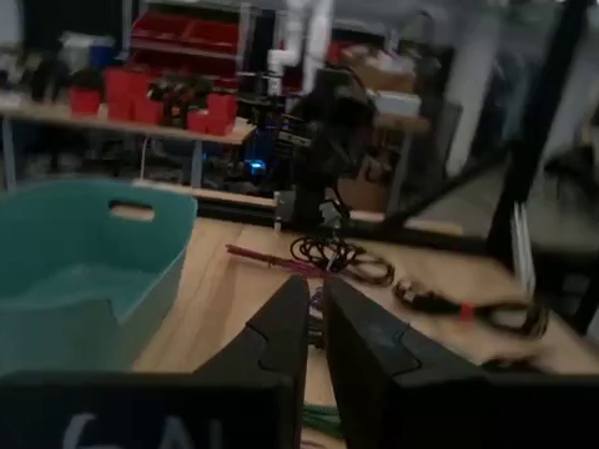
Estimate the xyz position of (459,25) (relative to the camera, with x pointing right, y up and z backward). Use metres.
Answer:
(1.583, 1.969, -4.041)

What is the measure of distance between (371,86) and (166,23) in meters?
2.349

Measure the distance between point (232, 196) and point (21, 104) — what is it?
2.242 metres

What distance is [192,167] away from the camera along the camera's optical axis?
2494mm

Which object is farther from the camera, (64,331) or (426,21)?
(426,21)

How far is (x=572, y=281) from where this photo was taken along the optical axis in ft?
2.653

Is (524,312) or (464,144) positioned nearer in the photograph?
(524,312)

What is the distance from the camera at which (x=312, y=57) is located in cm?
213.6

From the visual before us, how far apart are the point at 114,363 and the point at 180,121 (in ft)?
7.017

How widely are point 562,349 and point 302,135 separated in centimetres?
42.8

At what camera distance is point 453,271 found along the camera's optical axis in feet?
2.359

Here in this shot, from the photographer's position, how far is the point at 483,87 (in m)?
4.170

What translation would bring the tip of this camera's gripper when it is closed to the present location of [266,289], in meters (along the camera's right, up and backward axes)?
(-0.050, -0.067, -0.427)

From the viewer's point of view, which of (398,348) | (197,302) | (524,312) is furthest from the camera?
(524,312)

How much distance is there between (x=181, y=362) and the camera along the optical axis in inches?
14.72

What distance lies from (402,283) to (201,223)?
37.2 cm

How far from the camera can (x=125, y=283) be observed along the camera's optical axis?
1.618 ft

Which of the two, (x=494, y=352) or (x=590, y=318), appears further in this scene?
(x=590, y=318)

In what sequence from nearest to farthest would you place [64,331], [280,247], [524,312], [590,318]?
[64,331] → [524,312] → [280,247] → [590,318]

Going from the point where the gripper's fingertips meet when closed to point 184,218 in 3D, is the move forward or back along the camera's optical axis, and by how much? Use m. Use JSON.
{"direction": "forward", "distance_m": 0.380}

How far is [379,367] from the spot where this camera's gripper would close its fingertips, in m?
0.045

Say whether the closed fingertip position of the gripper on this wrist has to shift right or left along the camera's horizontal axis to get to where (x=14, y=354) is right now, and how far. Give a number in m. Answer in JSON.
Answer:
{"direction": "left", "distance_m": 0.188}

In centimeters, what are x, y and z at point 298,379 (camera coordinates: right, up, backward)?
(0.0, -2.5, -6.3)

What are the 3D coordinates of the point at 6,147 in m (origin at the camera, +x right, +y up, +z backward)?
(-1.868, 0.490, -2.488)

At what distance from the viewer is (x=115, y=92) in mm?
2198

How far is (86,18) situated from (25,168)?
7.155ft

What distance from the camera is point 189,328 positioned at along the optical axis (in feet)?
1.407
